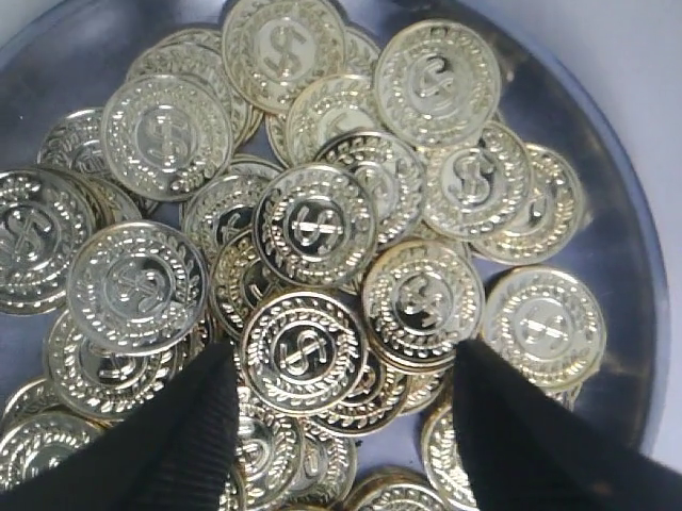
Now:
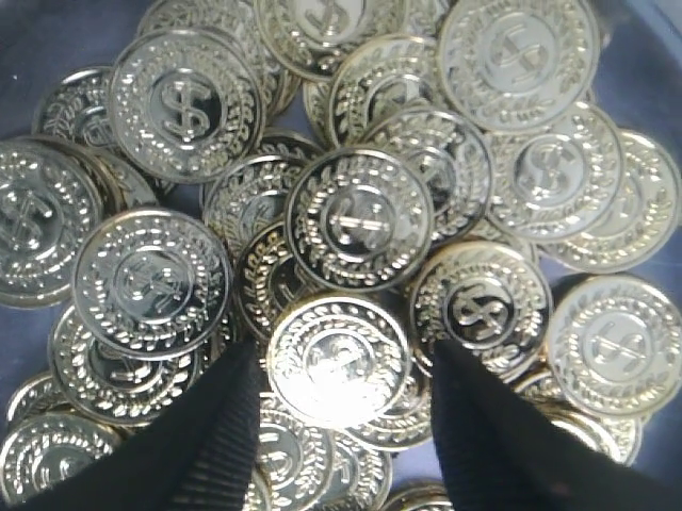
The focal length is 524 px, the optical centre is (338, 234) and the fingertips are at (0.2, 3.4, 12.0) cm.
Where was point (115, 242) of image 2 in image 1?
[106, 250]
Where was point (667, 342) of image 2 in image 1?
[585, 321]
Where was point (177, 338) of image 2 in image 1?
[159, 334]
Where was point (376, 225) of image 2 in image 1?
[331, 228]
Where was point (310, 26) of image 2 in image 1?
[269, 69]
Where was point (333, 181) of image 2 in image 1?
[292, 192]
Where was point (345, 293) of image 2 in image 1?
[307, 288]
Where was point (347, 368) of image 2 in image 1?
[311, 357]
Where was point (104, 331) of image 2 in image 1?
[95, 330]
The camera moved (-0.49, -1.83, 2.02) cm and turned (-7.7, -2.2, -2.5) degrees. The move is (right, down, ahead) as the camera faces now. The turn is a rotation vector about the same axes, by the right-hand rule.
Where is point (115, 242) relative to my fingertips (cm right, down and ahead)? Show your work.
Same point in image 1: (106, 250)
Lens distortion: small
Without the rotation = (106, 250) rotated by (7.7, 2.2, 2.5) degrees = (129, 170)
Shift in y = 170 - 242 = -72 px
Pixels from centre = 170 - 234 = -64 px
Depth = (focal length * move down - pixels from centre * move ahead) / shift = (524 * (-1.83) - (-64) * 2.02) / (-72) = (-958.92 - (-129.28)) / (-72) = -829.64 / (-72) = 11.5 cm
Right of the camera = (x - centre x) * depth / focal length = (115 - 338) * 11.5 / 524 = -4.9 cm
Down from the camera = (y - centre y) * depth / focal length = (242 - 234) * 11.5 / 524 = 0.2 cm
From the fingertips = (right, down, depth) - fingertips = (-4.9, 0.2, 11.5) - (0.2, 3.4, 12.0) = (-5.1, -3.2, -0.5) cm
Between the fingers? no
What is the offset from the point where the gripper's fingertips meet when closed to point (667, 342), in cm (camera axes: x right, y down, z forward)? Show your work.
Same point in image 1: (585, 321)
Lens distortion: small
Without the rotation = (585, 321) rotated by (7.7, 2.2, 2.5) degrees = (604, 262)
Shift in y = 262 - 342 = -80 px
Pixels from centre = 262 - 234 = 28 px
Depth = (focal length * move down - pixels from centre * move ahead) / shift = (524 * (-1.83) - 28 * 2.02) / (-80) = (-958.92 - 56.56) / (-80) = -1015.48 / (-80) = 12.7 cm
Right of the camera = (x - centre x) * depth / focal length = (667 - 338) * 12.7 / 524 = 8.0 cm
Down from the camera = (y - centre y) * depth / focal length = (342 - 234) * 12.7 / 524 = 2.6 cm
From the fingertips = (right, down, depth) - fingertips = (8.0, 2.6, 12.7) - (0.2, 3.4, 12.0) = (7.8, -0.8, 0.7) cm
Between the fingers? no
